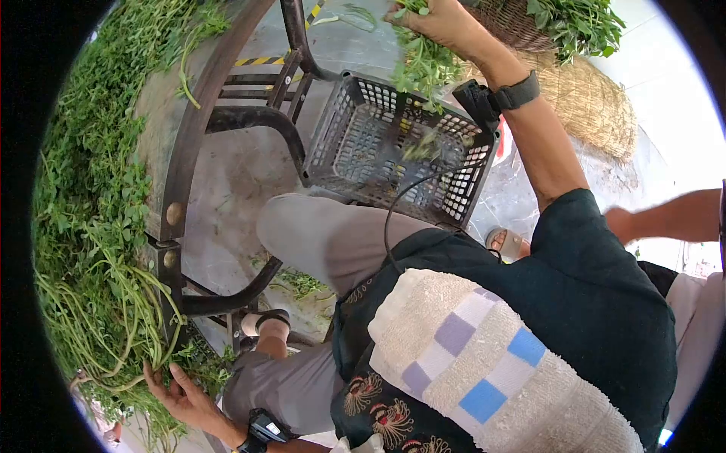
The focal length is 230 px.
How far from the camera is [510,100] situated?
193 mm

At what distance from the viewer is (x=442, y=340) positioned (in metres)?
0.145

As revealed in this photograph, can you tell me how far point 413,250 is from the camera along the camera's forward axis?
340 mm

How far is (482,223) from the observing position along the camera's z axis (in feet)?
3.152

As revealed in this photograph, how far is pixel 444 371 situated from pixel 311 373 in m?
0.297

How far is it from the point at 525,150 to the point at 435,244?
0.190 metres

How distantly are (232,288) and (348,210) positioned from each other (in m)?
0.968

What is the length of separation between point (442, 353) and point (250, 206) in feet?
3.473

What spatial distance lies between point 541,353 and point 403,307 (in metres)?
0.115

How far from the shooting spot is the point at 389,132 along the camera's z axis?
0.844 m

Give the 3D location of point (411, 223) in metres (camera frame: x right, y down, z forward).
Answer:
(0.047, -0.013, 0.404)

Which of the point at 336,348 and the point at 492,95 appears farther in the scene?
the point at 336,348

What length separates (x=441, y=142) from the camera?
0.847 m

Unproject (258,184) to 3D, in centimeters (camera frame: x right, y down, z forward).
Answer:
(-57.3, -21.1, 93.5)

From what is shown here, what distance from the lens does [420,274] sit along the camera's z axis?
7.61 inches

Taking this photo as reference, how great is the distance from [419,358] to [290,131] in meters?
0.657

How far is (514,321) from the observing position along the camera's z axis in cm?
12.1

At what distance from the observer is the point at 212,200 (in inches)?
37.09

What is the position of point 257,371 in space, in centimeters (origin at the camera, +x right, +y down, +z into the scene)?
(-22.3, 24.7, 31.1)
